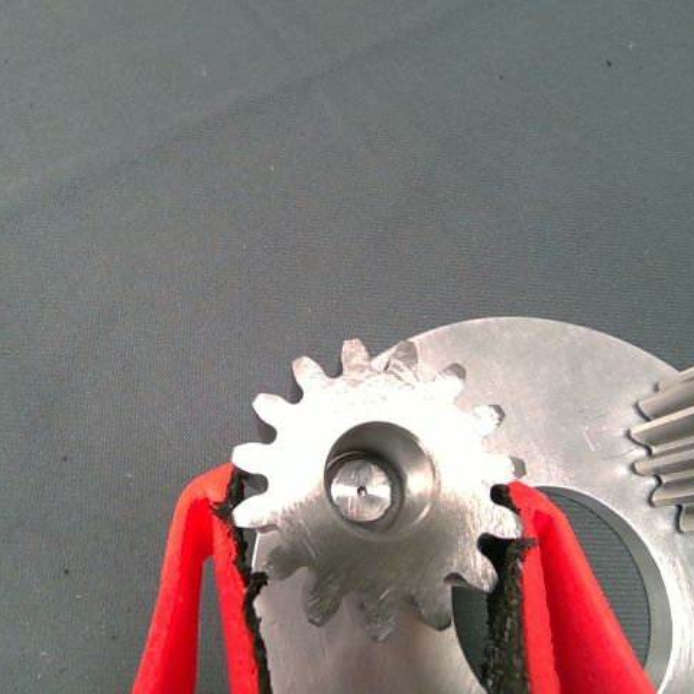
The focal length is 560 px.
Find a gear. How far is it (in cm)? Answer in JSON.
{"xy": [378, 469], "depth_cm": 9.5}
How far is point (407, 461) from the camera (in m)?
0.087
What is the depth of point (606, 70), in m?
0.184
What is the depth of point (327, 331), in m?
0.143
